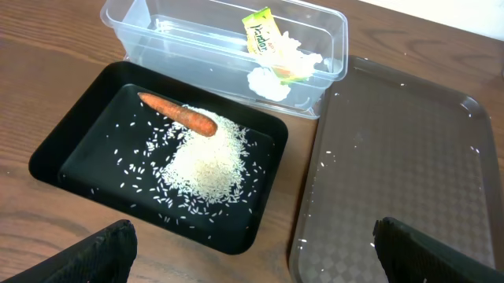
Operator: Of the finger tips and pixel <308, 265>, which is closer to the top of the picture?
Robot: The finger tips.
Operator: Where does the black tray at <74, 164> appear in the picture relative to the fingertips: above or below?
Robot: Above.
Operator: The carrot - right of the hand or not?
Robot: No.
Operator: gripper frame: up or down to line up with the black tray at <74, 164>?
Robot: Down.
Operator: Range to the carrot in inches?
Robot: 14.0 inches.
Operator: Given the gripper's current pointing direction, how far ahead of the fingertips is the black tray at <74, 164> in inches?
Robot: 8.3 inches.
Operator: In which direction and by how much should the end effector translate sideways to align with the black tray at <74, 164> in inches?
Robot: 9.1 inches to the left.
